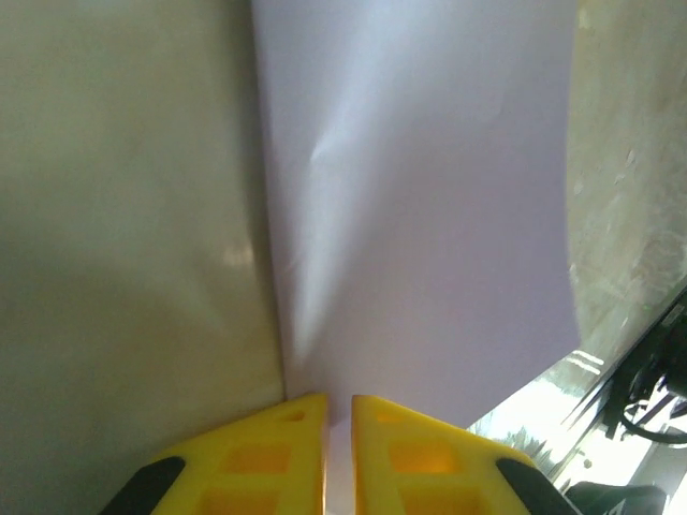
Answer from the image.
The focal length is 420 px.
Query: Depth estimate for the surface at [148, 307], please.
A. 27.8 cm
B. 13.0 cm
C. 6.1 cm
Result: C
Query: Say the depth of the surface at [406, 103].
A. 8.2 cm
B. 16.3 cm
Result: A
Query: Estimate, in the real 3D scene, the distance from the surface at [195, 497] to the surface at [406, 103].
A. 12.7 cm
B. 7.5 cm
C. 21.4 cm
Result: B
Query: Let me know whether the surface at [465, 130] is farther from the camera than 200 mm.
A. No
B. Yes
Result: A
